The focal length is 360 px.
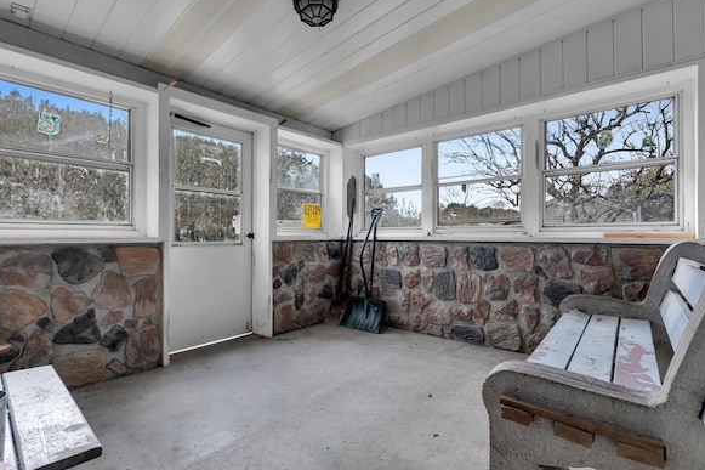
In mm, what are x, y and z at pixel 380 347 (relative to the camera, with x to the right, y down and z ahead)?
(255, 1020, 3247)

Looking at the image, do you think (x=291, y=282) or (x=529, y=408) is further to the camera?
(x=291, y=282)

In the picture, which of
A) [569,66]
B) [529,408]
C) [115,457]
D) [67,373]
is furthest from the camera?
[569,66]

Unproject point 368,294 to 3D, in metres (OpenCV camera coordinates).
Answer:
(0.19, 0.68, 4.13)

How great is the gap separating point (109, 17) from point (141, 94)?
0.61 metres

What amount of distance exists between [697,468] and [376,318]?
10.4ft

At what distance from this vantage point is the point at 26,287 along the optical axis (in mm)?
2268

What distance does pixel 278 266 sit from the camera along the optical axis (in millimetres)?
3713

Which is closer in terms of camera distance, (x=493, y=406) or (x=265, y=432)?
(x=493, y=406)

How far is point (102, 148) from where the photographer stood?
2.75m

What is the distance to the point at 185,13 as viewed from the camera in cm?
230

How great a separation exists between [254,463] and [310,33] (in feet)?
8.86

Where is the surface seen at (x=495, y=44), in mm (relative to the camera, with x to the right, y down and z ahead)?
(1167, -1549, 2892)

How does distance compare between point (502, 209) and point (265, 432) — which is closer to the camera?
point (265, 432)

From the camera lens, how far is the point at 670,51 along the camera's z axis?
2399 mm

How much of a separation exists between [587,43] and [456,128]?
1246mm

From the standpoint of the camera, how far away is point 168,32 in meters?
2.46

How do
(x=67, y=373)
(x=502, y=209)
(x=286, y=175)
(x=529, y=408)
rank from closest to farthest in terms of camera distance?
1. (x=529, y=408)
2. (x=67, y=373)
3. (x=502, y=209)
4. (x=286, y=175)

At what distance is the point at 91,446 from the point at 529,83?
138 inches

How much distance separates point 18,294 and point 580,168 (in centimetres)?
411

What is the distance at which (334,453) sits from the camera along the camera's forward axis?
5.48ft

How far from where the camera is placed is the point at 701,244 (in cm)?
222

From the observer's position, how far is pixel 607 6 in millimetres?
2496
